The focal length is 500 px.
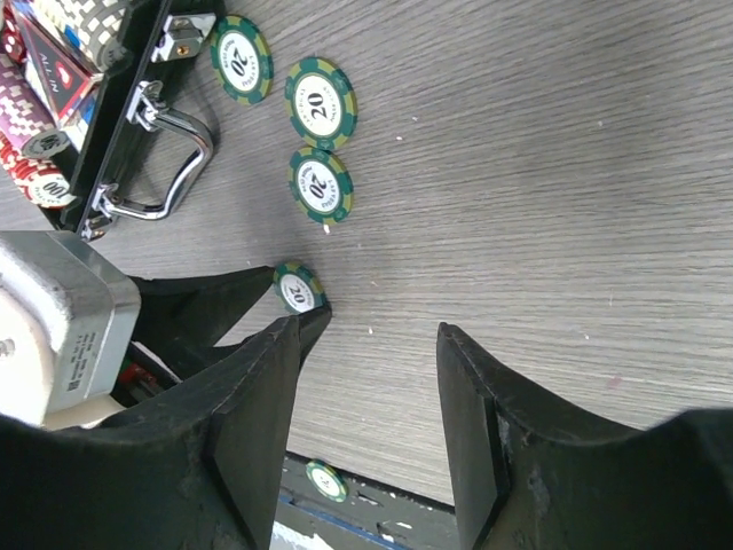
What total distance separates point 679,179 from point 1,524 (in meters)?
0.177

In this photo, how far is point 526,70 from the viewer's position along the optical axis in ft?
0.540

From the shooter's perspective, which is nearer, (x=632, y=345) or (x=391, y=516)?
(x=632, y=345)

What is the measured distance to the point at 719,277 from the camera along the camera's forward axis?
15.8cm

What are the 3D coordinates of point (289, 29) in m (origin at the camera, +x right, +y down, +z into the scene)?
(-0.033, -0.106, 0.214)

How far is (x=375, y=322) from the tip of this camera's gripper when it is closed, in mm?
122

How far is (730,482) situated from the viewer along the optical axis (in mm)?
32

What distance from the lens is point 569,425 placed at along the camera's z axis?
71mm

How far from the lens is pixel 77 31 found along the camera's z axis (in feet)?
0.740

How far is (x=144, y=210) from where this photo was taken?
0.334m

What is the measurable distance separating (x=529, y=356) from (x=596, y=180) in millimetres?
86

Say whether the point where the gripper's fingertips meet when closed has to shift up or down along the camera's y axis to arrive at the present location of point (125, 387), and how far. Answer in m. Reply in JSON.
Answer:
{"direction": "down", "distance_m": 0.023}

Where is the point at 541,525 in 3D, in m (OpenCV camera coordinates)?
(0.022, 0.031, 0.061)

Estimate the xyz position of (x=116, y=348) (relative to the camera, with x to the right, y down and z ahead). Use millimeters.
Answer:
(-72, 21, 144)

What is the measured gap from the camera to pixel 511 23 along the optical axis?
16.1 centimetres

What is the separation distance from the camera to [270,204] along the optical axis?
0.277m

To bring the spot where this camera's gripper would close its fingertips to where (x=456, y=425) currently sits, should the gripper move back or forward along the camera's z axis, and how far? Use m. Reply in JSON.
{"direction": "back", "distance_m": 0.039}

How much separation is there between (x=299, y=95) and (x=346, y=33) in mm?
37

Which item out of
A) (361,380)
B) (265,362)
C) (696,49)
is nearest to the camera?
(265,362)

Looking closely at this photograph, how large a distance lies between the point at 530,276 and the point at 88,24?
220 mm

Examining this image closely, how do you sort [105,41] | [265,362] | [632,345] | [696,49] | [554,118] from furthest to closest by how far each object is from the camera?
[105,41] → [632,345] → [554,118] → [696,49] → [265,362]

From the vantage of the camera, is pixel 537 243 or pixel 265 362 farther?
pixel 537 243

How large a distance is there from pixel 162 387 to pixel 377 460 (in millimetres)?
189

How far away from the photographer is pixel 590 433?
0.067 m

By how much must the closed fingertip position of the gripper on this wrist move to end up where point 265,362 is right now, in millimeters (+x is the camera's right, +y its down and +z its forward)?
(-21, 1, -43)

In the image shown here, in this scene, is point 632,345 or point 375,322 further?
point 375,322

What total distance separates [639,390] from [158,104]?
25.4 centimetres
